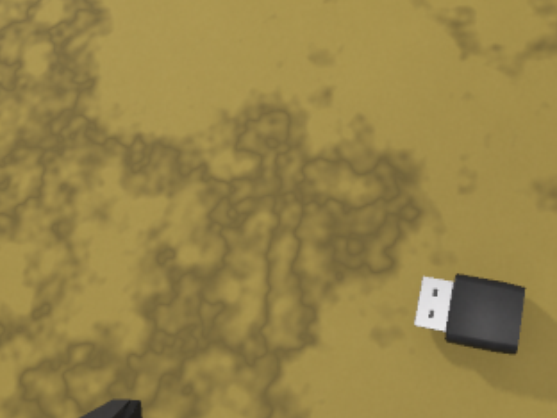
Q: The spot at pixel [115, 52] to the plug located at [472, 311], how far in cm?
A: Estimated: 15.9 centimetres.
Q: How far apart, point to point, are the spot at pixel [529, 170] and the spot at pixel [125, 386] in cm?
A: About 14.0 centimetres, straight-line.
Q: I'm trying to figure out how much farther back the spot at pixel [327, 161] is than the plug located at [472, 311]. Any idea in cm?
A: The spot at pixel [327, 161] sits 3.5 centimetres further back.
